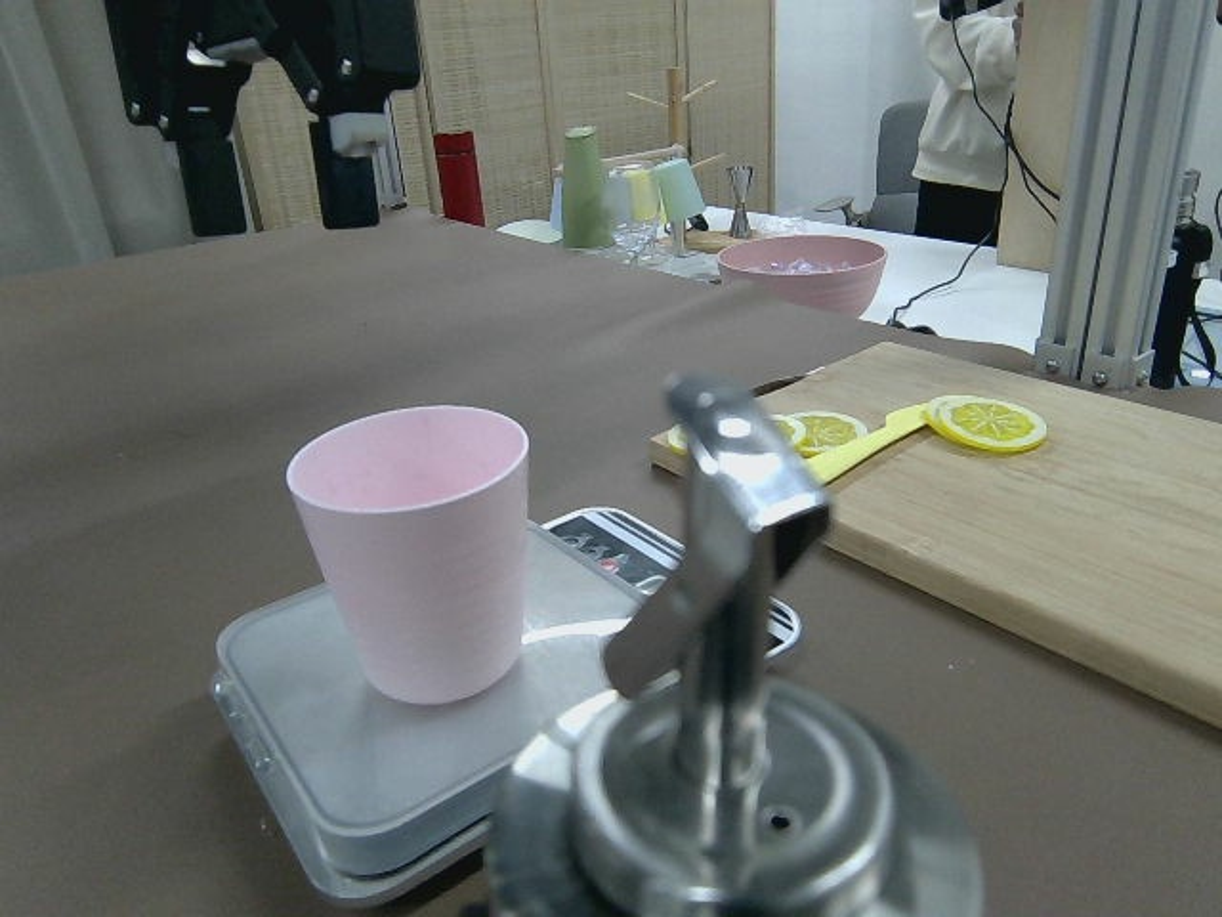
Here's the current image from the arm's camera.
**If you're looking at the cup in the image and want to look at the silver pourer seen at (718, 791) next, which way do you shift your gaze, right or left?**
right

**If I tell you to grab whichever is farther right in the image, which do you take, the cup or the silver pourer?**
the silver pourer

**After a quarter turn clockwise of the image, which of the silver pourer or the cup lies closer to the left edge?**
the silver pourer

